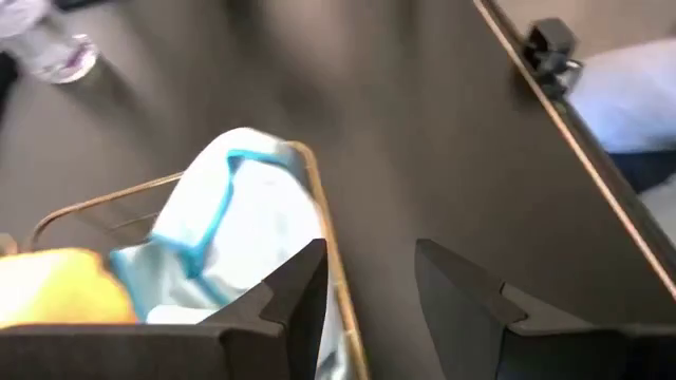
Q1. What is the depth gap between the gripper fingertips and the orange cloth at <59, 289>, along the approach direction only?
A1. 77mm forward.

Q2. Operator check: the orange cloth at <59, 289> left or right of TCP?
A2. Left.

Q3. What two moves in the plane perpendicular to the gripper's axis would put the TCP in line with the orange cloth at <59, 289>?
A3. 183mm left and 71mm down.

